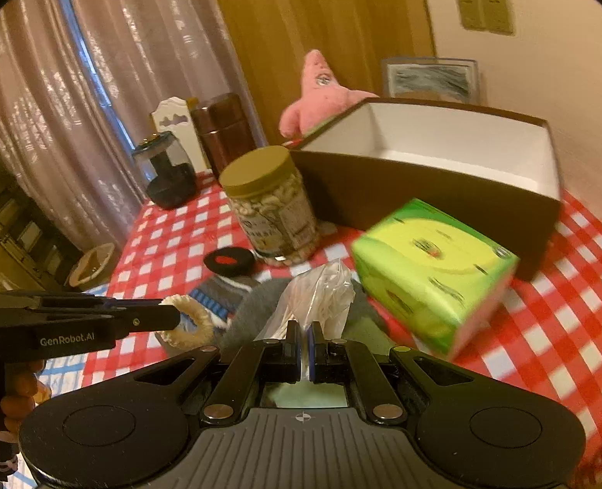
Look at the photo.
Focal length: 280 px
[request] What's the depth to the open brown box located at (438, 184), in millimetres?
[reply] 267 millimetres
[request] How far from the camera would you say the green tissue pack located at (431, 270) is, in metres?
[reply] 0.217 metres
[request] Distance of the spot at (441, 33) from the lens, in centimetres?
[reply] 52.0 centimetres
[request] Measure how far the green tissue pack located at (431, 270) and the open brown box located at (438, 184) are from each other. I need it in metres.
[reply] 0.102 metres
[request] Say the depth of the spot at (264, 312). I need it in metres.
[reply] 0.299 metres
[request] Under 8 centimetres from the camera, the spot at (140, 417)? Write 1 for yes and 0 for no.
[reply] 1
